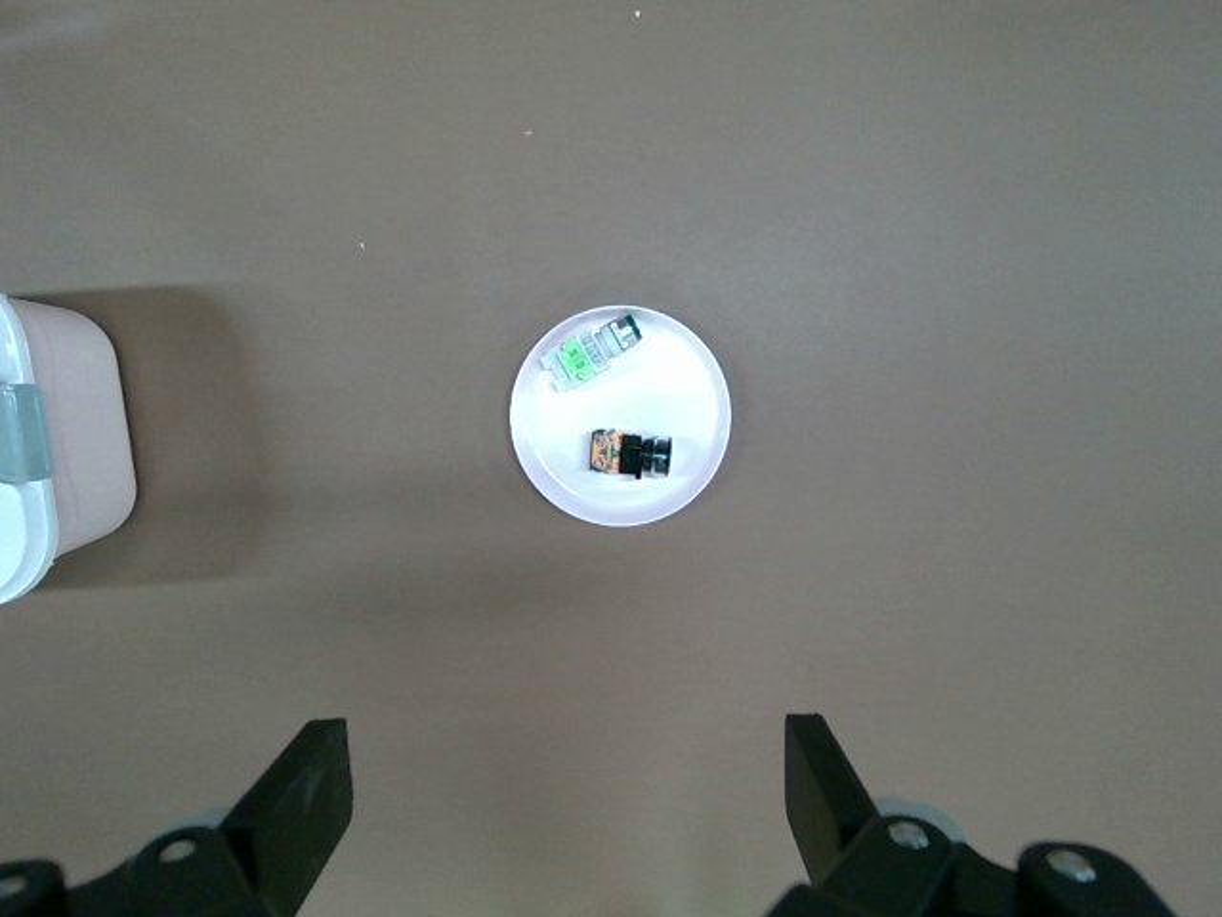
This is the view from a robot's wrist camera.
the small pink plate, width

approximately 184 mm

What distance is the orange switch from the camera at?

approximately 623 mm

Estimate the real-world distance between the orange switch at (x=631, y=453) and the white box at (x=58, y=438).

approximately 429 mm

